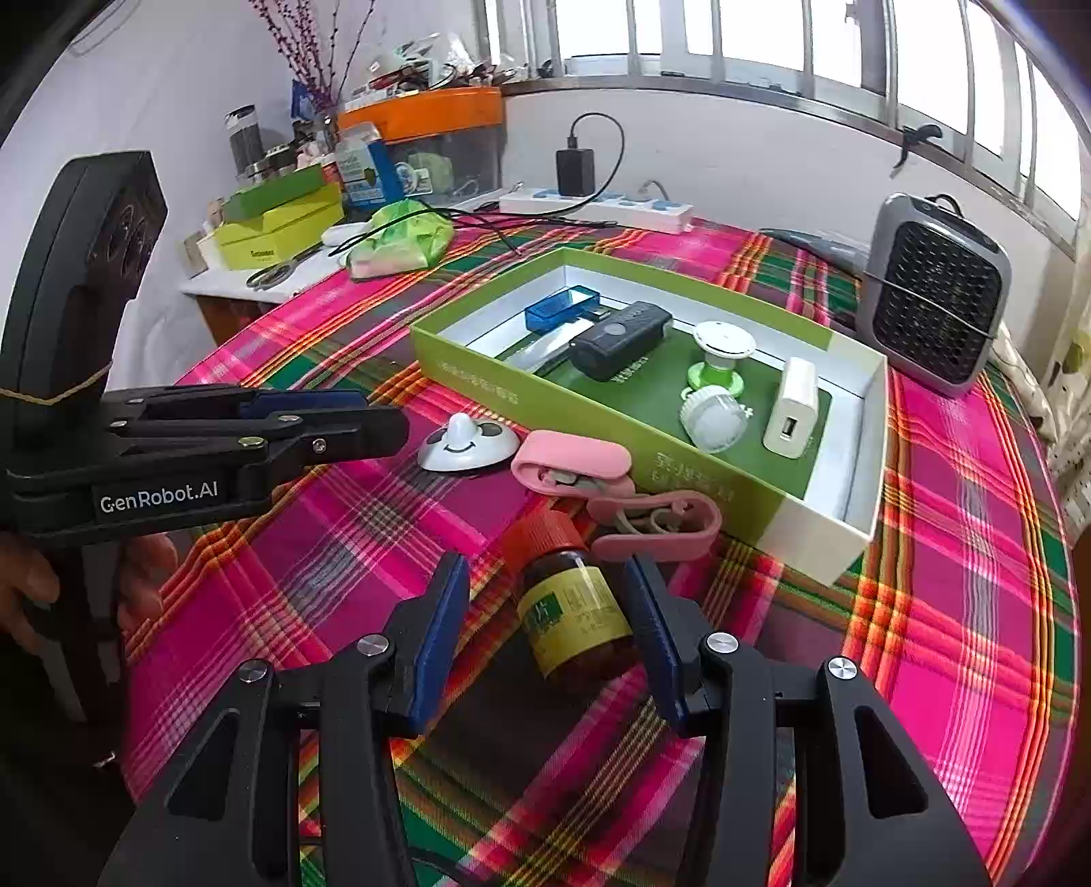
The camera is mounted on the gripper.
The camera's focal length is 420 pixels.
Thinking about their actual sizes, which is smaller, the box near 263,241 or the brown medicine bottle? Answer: The brown medicine bottle
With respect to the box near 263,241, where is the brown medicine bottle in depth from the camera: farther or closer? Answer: Closer
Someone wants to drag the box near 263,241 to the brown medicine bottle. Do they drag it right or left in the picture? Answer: Right
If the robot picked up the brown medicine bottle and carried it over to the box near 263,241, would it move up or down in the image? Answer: Up
